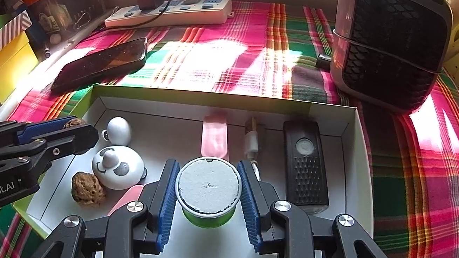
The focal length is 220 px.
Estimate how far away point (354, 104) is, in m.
0.177
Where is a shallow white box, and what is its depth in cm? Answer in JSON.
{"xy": [360, 157], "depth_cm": 11.3}
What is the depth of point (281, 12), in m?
0.347
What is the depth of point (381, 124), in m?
0.157
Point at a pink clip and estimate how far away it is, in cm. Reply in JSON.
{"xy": [215, 137], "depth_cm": 14.8}
